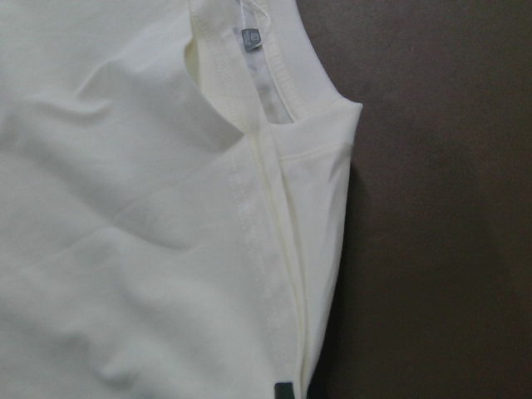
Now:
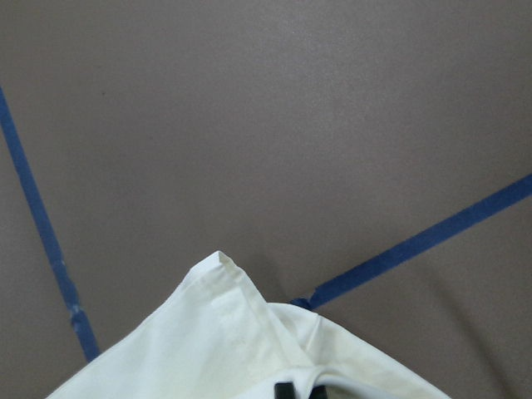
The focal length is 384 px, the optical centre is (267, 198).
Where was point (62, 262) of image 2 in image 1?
out of view
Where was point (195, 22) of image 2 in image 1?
out of view
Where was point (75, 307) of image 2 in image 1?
out of view
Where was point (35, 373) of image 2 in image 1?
out of view
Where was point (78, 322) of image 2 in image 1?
out of view
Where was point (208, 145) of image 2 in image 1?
out of view
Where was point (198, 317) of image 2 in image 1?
out of view
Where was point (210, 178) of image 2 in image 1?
out of view
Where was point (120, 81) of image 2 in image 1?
out of view
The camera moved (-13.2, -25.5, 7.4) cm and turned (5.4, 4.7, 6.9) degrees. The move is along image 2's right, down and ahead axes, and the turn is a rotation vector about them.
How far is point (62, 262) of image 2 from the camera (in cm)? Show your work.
Same point in image 1: out of view, so can't triangulate
Depth ≈ 24.8 cm
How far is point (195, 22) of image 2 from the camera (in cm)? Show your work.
Same point in image 1: out of view, so can't triangulate
Depth ≈ 26.5 cm
